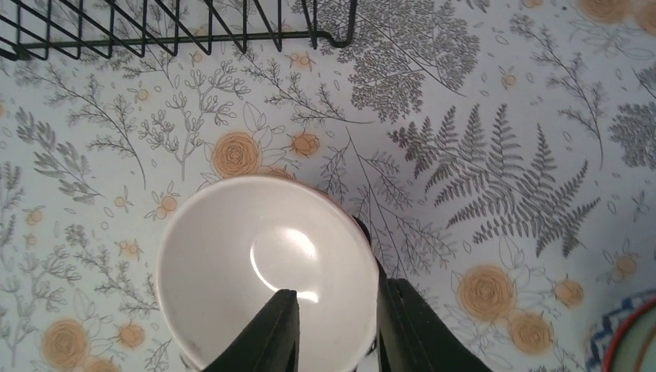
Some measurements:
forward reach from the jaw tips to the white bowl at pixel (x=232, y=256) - 98 mm
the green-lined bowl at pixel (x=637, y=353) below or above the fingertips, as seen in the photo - Below
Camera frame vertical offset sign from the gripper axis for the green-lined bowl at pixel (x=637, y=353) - Down
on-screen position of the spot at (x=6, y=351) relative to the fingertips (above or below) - Below
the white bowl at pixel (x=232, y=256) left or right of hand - Left
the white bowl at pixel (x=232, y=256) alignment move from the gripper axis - Left 66 mm, then down 57 mm
